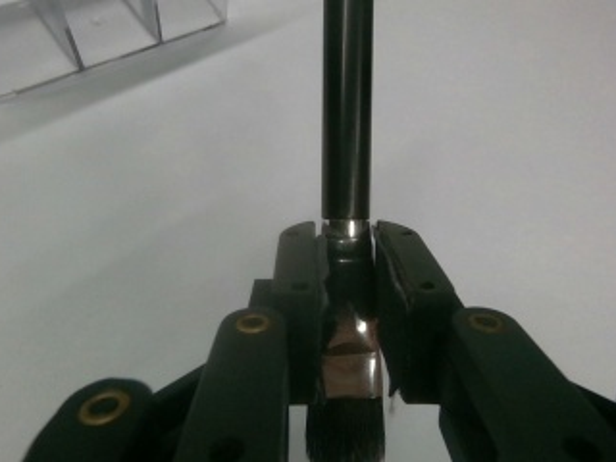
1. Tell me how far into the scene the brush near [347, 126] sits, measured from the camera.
Approximately 8.1 cm
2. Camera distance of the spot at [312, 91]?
Approximately 22.3 cm
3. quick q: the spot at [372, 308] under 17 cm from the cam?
Yes
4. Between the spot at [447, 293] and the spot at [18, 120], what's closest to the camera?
The spot at [447, 293]
